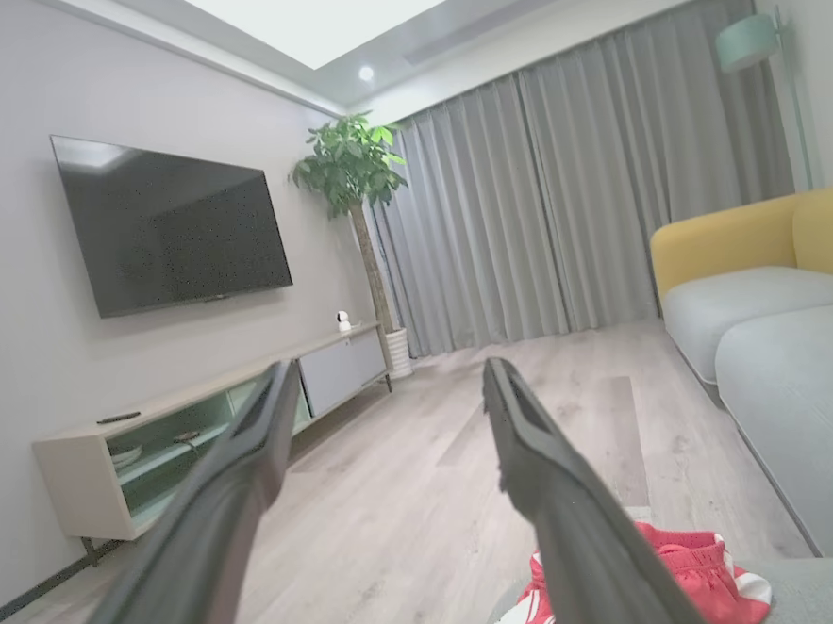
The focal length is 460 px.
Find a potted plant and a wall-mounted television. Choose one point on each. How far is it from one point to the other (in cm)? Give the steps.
Potted plant: at (351, 165), depth ≈ 318.3 cm
Wall-mounted television: at (172, 227), depth ≈ 212.6 cm
Offset across the image ≈ 101.0 cm
Depth offset = 318.3 - 212.6 = 105.7 cm
Total distance = √(offset across the image² + depth offset²) = √(101.0² + 105.7²) = 146.2 cm
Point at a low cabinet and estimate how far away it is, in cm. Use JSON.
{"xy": [96, 466], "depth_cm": 147.2}
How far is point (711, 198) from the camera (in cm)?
317.4
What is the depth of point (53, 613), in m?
1.39
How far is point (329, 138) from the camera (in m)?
3.23
